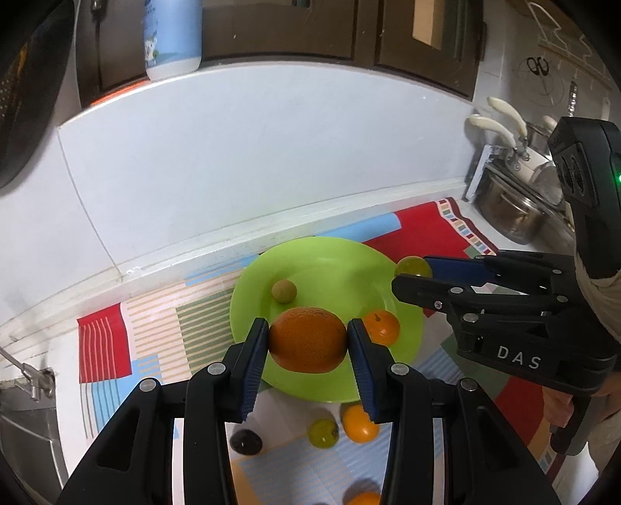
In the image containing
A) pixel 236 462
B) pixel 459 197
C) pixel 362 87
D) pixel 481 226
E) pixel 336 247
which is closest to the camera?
pixel 236 462

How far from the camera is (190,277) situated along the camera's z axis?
0.276 meters

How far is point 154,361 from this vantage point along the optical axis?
0.211m

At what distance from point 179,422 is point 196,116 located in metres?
0.296

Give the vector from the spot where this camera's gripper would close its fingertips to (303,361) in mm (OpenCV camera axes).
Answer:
(-2, 10, -28)

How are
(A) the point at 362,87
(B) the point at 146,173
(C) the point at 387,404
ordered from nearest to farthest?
(C) the point at 387,404
(B) the point at 146,173
(A) the point at 362,87

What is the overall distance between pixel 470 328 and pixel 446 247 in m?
0.341

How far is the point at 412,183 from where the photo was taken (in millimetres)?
400

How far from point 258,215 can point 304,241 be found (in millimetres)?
72

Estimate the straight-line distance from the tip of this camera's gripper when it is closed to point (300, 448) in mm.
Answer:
137

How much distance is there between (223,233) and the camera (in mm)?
284

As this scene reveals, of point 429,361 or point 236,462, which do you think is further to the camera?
point 429,361

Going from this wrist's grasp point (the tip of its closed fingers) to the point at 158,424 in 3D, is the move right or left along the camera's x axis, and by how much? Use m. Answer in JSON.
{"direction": "left", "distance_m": 0.048}

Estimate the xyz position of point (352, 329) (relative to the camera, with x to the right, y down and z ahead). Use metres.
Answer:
(0.022, 0.032, 0.111)

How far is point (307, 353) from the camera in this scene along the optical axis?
10.2 centimetres

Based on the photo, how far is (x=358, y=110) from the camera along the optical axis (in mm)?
249

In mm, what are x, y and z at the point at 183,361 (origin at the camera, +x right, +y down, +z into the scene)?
(-134, 105, 218)

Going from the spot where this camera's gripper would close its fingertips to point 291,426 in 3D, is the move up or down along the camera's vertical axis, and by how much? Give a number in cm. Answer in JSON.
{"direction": "down", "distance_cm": 11.5}

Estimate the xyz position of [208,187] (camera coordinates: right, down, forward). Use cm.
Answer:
(-10.8, -8.3, 23.4)

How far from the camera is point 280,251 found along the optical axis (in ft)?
1.017

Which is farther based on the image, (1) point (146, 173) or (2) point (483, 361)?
(1) point (146, 173)

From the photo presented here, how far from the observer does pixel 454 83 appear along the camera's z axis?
337 mm

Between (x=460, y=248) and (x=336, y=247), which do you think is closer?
(x=336, y=247)

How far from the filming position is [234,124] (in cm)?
20.0

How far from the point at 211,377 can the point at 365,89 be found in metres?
0.317

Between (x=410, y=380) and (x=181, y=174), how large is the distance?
252 mm

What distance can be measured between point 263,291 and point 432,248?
0.282 m
